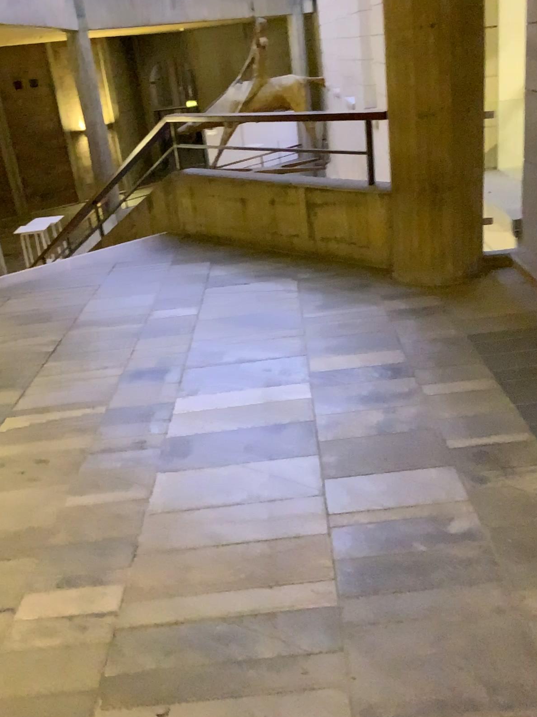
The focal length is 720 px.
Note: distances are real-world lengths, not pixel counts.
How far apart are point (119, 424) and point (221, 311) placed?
1.31 m

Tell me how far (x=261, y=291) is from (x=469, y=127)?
1506 millimetres

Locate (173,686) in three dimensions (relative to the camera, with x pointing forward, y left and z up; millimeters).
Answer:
(1751, 227, -782)

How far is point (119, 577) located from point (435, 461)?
3.64 ft

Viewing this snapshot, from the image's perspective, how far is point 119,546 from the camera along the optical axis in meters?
2.27

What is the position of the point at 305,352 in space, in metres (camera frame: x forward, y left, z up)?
(3.48, -0.18, 0.03)

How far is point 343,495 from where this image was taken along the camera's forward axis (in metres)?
2.38

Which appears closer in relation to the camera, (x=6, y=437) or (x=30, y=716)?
(x=30, y=716)

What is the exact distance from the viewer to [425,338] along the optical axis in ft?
11.4

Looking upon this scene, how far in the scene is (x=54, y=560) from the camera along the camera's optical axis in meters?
2.24

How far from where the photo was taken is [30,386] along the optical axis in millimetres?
3514

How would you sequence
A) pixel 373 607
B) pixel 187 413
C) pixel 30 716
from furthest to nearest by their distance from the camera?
pixel 187 413, pixel 373 607, pixel 30 716

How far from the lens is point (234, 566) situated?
6.94ft

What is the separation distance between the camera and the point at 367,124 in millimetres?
4313

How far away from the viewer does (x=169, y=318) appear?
4.16 metres

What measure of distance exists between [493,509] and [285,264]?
117 inches

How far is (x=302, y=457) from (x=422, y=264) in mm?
1949

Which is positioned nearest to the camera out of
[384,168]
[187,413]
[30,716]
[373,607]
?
[30,716]

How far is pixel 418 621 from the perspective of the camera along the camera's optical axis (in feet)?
6.02

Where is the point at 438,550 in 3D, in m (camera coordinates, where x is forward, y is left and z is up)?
(2.07, -0.49, -0.55)

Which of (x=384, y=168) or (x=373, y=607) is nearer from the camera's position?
(x=373, y=607)

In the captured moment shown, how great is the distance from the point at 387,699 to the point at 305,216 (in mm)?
3684
